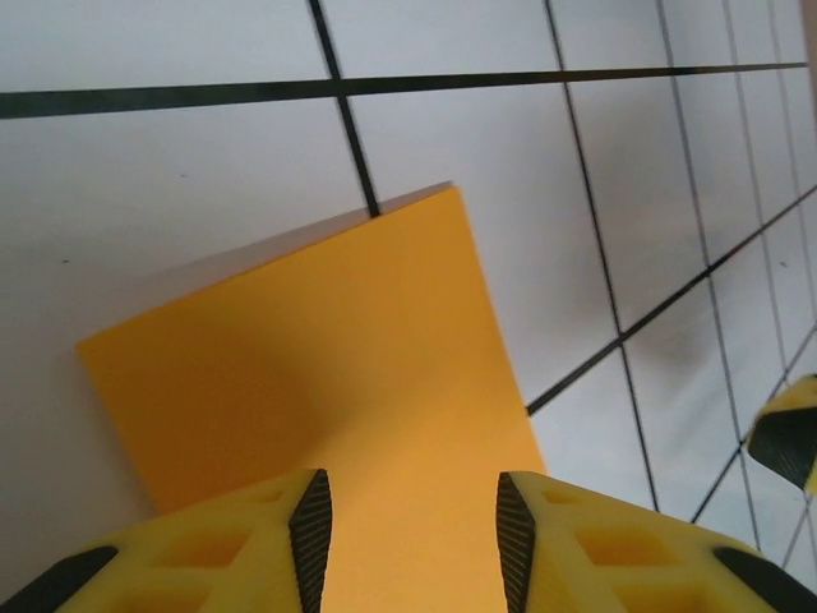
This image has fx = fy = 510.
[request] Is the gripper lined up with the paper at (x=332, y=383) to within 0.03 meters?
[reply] yes
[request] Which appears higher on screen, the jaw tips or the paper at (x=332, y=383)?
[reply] the paper at (x=332, y=383)
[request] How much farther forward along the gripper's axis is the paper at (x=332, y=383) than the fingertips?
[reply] approximately 2.4 centimeters
